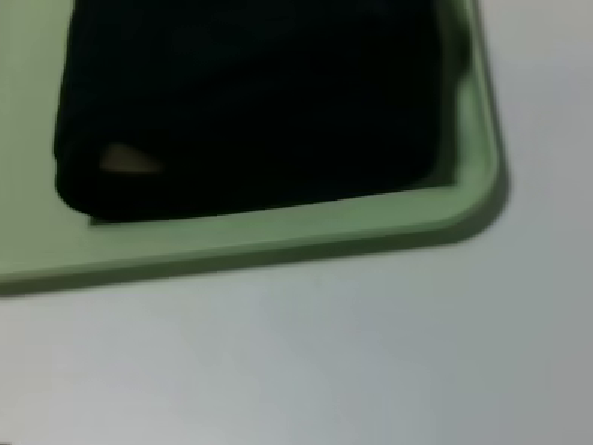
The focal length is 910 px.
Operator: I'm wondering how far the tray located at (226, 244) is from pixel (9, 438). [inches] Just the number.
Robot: 4.8
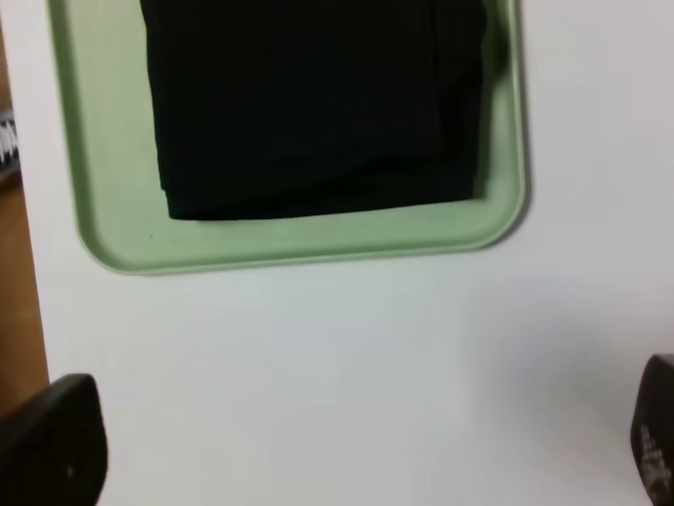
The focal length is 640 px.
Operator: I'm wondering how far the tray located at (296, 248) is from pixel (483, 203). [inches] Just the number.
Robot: 4.5
